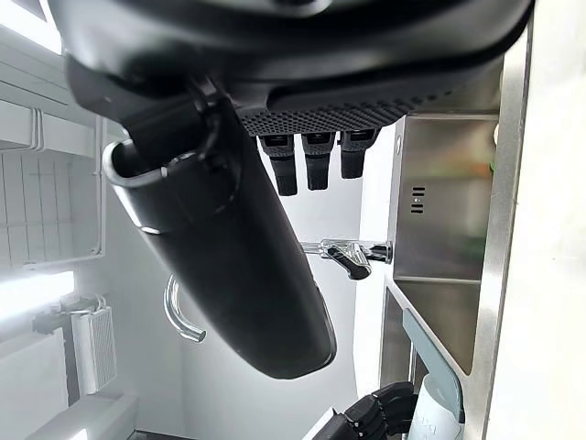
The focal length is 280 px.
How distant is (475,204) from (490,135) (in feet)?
0.355

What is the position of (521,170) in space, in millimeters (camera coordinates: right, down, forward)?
(129, -32, 155)

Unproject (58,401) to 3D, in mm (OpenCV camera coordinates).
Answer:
(-1481, 1099, 1727)

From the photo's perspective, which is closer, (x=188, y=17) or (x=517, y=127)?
(x=188, y=17)

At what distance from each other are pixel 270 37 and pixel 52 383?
2420mm

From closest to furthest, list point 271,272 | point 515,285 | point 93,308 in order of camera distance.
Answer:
point 271,272, point 515,285, point 93,308

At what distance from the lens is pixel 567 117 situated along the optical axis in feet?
0.386

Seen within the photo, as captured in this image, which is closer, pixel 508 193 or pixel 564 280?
pixel 564 280

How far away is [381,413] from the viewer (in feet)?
1.133

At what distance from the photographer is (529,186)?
5.77 inches

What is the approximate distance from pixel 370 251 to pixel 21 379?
6.899ft

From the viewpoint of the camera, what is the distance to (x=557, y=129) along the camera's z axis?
124mm

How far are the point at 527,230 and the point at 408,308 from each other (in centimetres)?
25.2

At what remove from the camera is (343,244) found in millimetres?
516

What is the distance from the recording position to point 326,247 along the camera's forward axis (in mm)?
515

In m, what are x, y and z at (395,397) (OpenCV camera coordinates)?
(0.132, 0.217, 0.354)

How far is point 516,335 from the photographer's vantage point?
15.1cm

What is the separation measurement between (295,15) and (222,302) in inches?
2.30

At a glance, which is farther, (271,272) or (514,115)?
(514,115)

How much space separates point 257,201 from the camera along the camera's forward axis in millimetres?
58

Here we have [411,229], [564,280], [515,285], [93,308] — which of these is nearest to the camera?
[564,280]

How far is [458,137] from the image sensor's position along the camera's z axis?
0.437 meters

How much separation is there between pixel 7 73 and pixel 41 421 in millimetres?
2295
